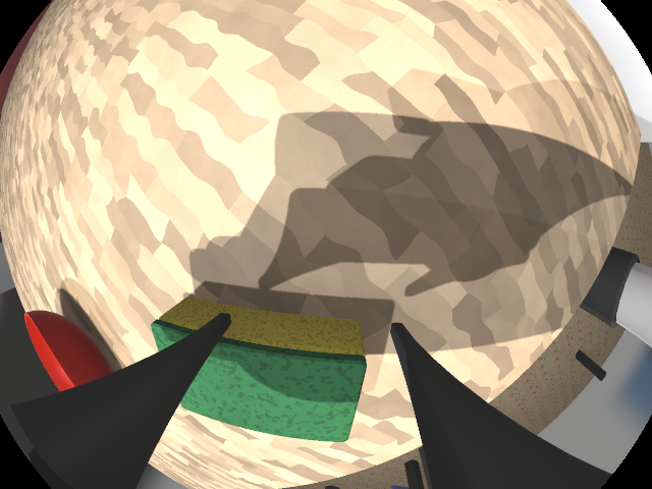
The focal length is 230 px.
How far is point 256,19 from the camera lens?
83 mm

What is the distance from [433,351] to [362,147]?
0.124 metres

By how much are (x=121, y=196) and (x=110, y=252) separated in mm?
47

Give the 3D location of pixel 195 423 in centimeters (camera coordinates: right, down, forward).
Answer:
(-13.3, 18.2, 15.5)

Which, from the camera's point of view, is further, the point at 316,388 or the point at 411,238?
the point at 411,238

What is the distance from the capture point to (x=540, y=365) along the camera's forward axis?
113.8cm

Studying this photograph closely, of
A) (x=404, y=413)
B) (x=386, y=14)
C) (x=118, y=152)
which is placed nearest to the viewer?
(x=386, y=14)

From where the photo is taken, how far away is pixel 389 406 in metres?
0.132

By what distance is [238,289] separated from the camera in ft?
0.384

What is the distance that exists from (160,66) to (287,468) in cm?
37.9

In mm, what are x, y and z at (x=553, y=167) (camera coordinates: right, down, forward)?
(149, -50, 90)

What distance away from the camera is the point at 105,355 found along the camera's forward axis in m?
0.149

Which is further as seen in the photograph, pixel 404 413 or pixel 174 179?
pixel 404 413

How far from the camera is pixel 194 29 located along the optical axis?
84 mm

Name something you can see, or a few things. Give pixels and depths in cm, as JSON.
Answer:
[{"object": "sponge", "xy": [273, 370], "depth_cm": 8.4}]

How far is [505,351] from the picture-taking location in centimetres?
11.9

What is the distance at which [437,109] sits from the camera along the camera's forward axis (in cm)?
9.2

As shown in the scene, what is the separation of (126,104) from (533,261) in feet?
0.971
